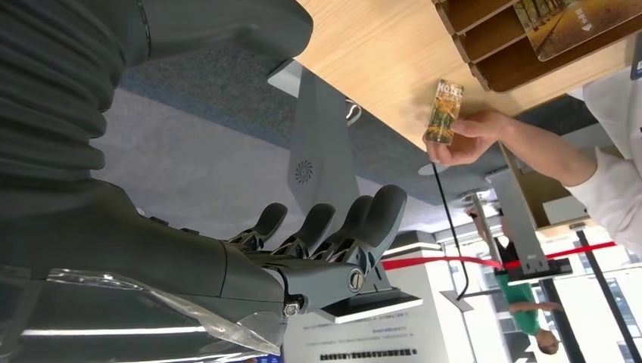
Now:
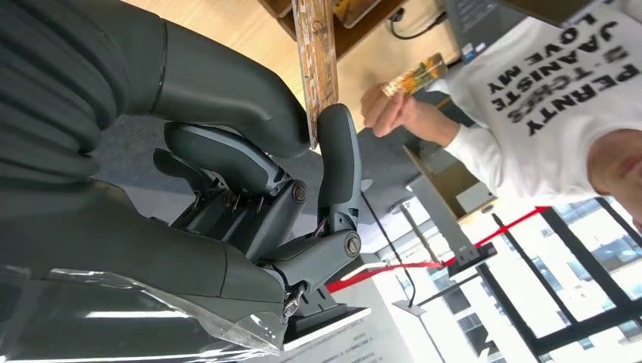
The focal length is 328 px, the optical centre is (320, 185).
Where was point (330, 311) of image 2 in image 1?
[383, 294]
